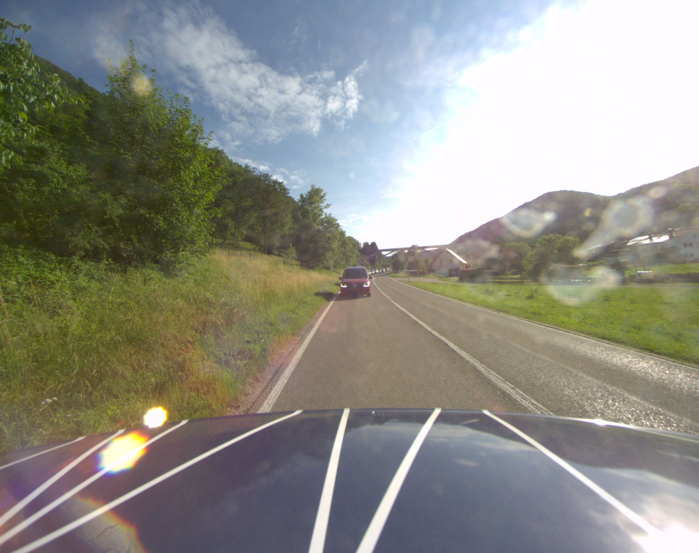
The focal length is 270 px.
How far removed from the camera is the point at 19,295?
5237 millimetres

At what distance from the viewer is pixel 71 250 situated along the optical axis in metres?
6.93

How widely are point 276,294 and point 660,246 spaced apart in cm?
11417

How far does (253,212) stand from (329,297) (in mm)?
47134

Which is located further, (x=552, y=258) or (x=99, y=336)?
(x=552, y=258)

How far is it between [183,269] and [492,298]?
50.0ft

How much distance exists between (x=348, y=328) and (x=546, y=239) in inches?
2445

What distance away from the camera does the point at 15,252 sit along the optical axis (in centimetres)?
652

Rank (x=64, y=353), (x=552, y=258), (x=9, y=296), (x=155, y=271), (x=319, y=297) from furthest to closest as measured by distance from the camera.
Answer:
1. (x=552, y=258)
2. (x=319, y=297)
3. (x=155, y=271)
4. (x=9, y=296)
5. (x=64, y=353)

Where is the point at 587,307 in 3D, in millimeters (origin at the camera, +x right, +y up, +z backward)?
(10519, -1360, -12010)

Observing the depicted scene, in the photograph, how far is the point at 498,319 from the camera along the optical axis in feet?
27.4

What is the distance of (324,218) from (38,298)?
38.7m

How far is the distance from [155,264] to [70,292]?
430 centimetres

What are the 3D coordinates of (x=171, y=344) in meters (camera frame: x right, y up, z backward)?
(-2.89, -1.10, -4.37)

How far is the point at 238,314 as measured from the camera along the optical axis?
23.9ft

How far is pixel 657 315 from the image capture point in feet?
32.4

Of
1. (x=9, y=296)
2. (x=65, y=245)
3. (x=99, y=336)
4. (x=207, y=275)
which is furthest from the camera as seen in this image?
(x=207, y=275)

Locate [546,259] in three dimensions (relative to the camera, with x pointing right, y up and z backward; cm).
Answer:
(3835, 323, -5264)

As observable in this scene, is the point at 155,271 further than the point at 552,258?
No

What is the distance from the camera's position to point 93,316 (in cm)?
554

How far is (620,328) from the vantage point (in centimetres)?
782

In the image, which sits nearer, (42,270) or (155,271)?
(42,270)

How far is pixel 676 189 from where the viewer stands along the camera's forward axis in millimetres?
8744
